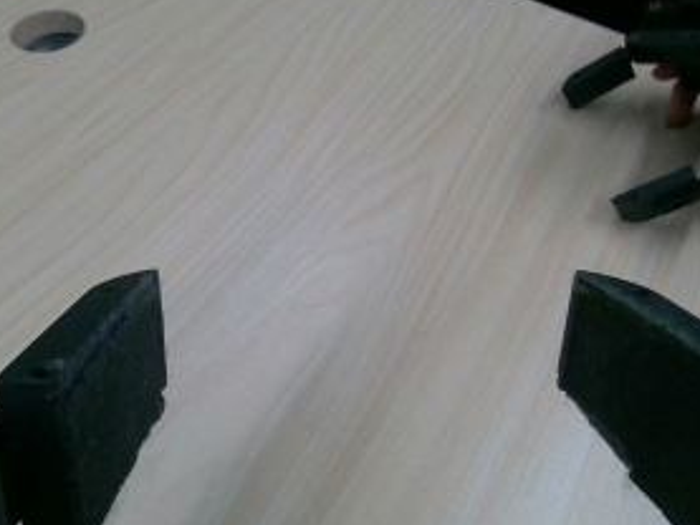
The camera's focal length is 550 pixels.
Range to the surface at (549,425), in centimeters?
It's 25.0cm away.
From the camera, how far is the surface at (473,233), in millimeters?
Somewhere near 307mm.
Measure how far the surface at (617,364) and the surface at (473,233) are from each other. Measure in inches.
My estimate is 8.8in.
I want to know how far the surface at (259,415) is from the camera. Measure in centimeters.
Approximately 23.7cm.
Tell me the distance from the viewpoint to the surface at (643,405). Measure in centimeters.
Its depth is about 8.2cm.
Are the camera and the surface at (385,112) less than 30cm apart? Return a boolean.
False
